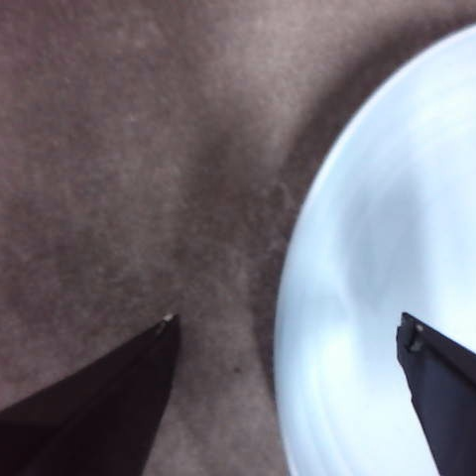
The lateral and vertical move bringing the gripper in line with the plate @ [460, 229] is 2.3 inches right and 0.8 inches up.
